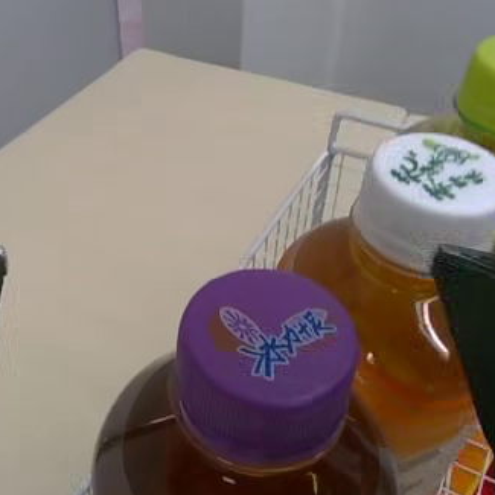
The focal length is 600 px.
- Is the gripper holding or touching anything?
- The gripper doesn't appear to be holding anything, as only dark parts of it show at the edges of the photo.
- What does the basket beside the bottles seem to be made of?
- It seems to be made of white-coated metal wire.
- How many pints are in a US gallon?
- There are eight pints in a US gallon.
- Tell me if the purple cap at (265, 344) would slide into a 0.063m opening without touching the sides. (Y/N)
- Y
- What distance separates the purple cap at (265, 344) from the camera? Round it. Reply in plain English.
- Somewhere near 0.09m.
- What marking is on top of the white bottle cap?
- Green writing
